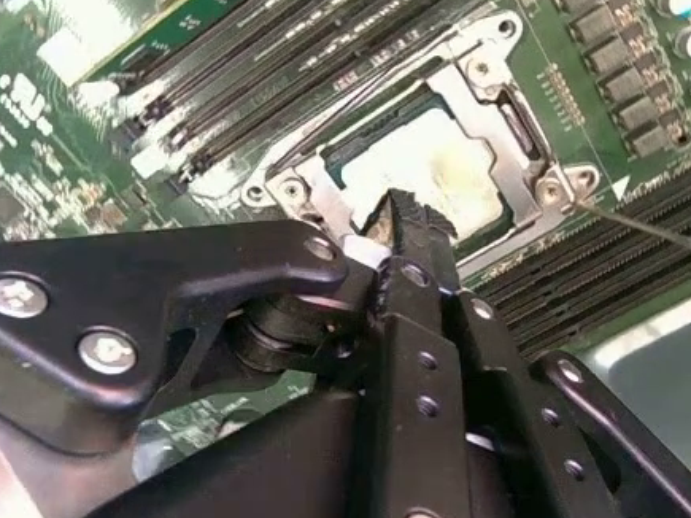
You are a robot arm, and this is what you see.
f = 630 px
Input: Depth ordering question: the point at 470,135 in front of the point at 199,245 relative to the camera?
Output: no
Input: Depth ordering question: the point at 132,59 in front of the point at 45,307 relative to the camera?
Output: no
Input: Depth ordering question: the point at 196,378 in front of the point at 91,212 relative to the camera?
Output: yes
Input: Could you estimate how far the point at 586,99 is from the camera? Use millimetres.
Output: 195 mm
